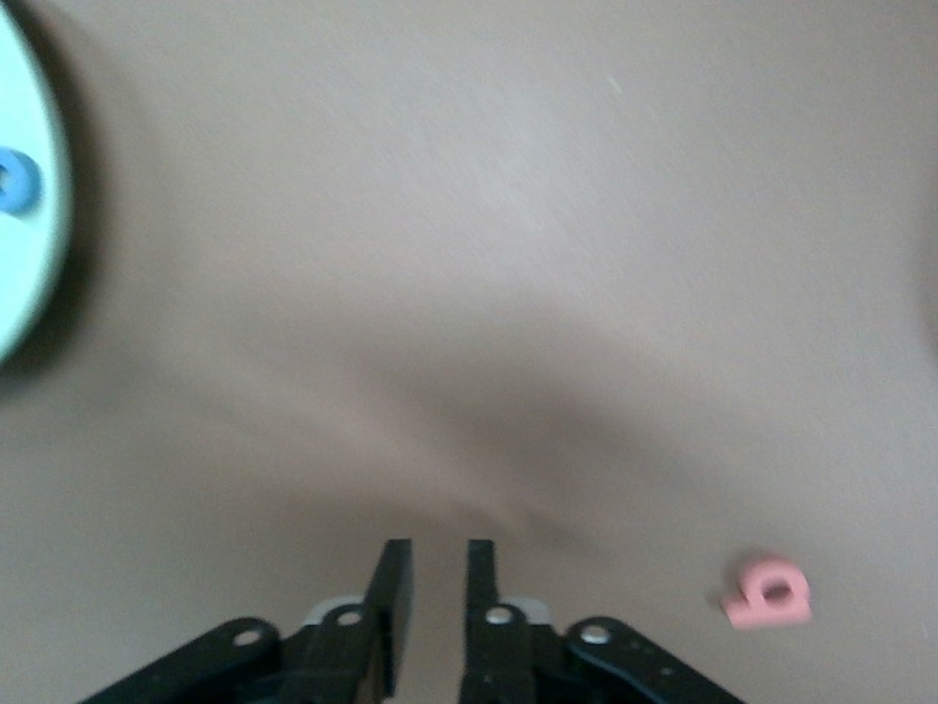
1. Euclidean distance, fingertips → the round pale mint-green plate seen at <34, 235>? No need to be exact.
About 0.21 m from the round pale mint-green plate seen at <34, 235>.
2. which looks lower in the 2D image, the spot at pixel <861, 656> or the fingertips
The spot at pixel <861, 656> is lower in the 2D image.
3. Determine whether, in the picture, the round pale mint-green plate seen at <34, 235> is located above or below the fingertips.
The round pale mint-green plate seen at <34, 235> appears above the fingertips in the picture.
